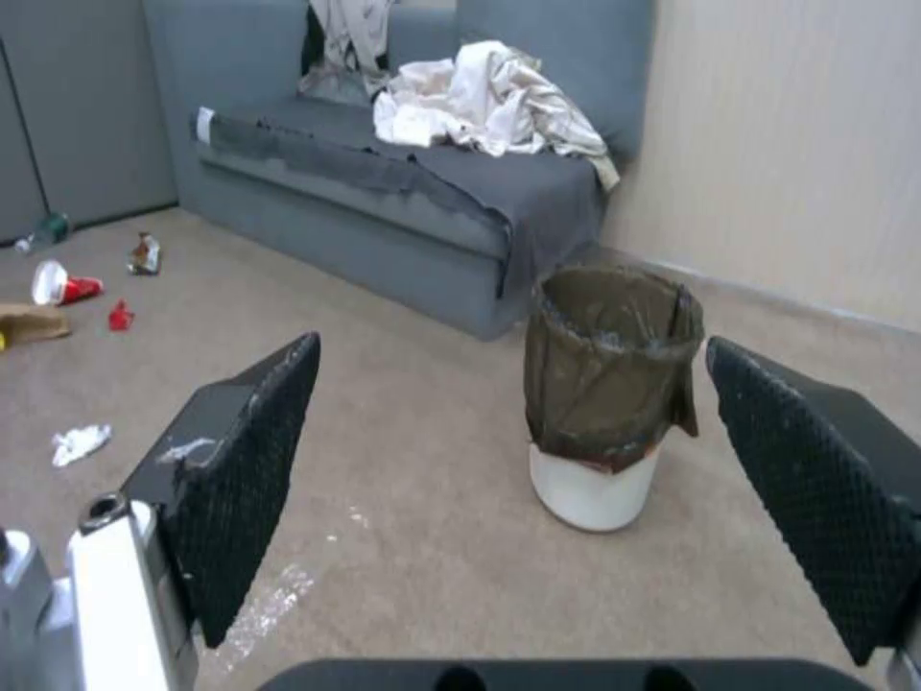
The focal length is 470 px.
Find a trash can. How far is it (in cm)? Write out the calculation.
Pixel: (605, 394)
Edge pixels: (523, 391), (694, 402)
Size in pixels = √((694 − 523)² + (402 − 391)²) = 171 px
Physical size ≈ 23.9 cm
Distance from the camera = focal length × physical size / size in pixels = 470 × 23.9 / 171 = 65.7 cm
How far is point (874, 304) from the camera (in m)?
1.337
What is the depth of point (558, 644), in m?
0.581
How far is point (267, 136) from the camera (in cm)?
133.9
